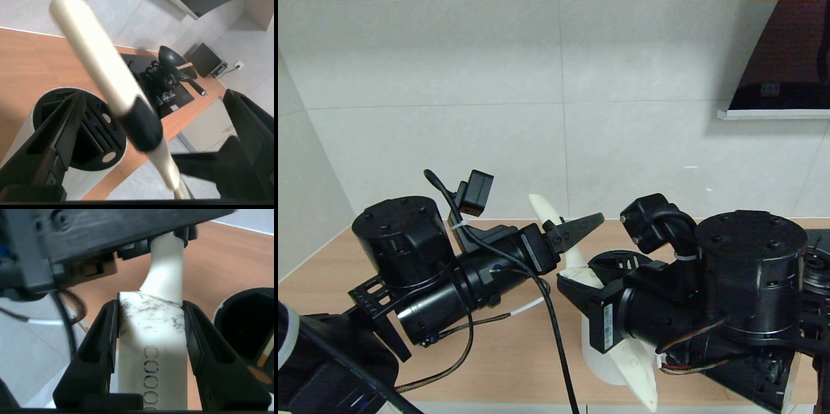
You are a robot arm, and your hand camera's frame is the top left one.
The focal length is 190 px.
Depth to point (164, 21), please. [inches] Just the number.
41.6
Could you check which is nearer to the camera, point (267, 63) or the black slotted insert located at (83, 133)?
black slotted insert located at (83, 133)
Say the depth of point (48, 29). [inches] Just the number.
29.2
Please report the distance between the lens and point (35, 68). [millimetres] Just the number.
571
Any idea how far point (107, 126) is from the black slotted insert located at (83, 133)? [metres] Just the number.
0.046
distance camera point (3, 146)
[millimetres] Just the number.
363
